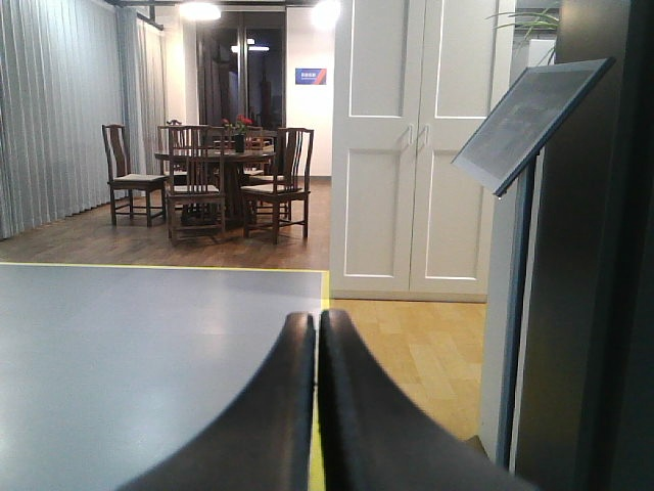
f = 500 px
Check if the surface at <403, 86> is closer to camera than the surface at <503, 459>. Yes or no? No.
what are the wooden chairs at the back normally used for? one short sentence They're for people to sit on, usually at the table.
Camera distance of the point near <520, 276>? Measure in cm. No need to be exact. 81
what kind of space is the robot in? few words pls indoor room with a dining area
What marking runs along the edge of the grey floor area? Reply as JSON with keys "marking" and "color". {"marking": "line", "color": "yellow"}
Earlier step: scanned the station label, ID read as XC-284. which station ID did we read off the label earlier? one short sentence The station ID read earlier was XC-284.
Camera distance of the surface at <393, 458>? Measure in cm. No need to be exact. 6
